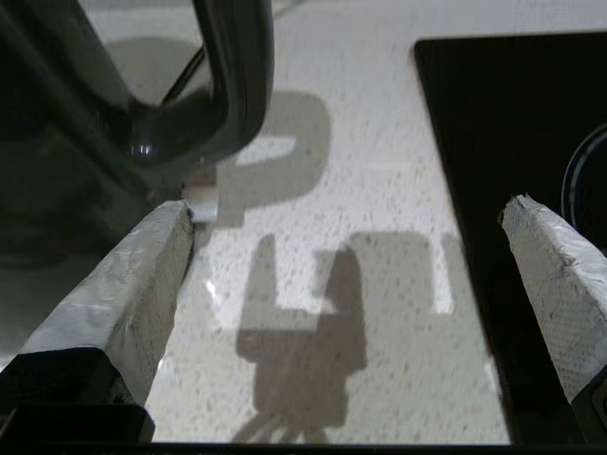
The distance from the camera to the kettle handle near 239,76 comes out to 12.3 cm.
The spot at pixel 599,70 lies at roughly 30.5 cm from the camera.
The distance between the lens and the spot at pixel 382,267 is 24.4 cm.
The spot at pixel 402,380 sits 21.6 cm from the camera.
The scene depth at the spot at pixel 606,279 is 8.9 cm.
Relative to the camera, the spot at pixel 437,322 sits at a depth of 23.0 cm.
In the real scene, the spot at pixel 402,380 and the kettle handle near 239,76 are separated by 17.3 cm, point to point.
